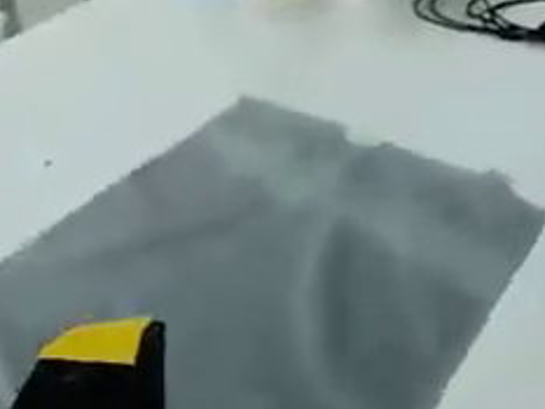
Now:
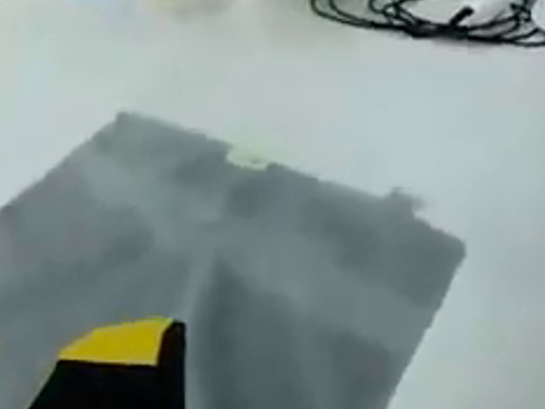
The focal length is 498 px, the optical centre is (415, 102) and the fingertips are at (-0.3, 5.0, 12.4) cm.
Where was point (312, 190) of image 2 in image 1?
[418, 165]
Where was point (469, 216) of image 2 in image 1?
out of view
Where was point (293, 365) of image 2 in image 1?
[397, 304]
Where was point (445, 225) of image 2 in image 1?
[531, 197]
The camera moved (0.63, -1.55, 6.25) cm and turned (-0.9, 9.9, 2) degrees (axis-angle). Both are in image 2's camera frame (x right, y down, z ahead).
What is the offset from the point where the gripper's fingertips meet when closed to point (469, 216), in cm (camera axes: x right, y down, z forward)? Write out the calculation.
Same point in image 1: out of view, so can't triangulate
Depth by eye ≈ 33.3 cm
Right of the camera ≈ 3.7 cm
Down from the camera ≈ 7.8 cm
From the fingertips = (right, down, depth) - fingertips = (3.7, 7.8, 33.3) - (-0.3, 5.0, 12.4) = (4.0, 2.8, 20.9) cm
Between the fingers? no
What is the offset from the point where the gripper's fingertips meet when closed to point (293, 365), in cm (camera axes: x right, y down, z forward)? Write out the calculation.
Same point in image 1: (397, 304)
Lens distortion: too large to triangulate
Depth by eye ≈ 23.0 cm
Right of the camera ≈ -6.4 cm
Down from the camera ≈ 13.9 cm
From the fingertips = (right, down, depth) - fingertips = (-6.4, 13.9, 23.0) - (-0.3, 5.0, 12.4) = (-6.1, 8.9, 10.6) cm
Between the fingers? no
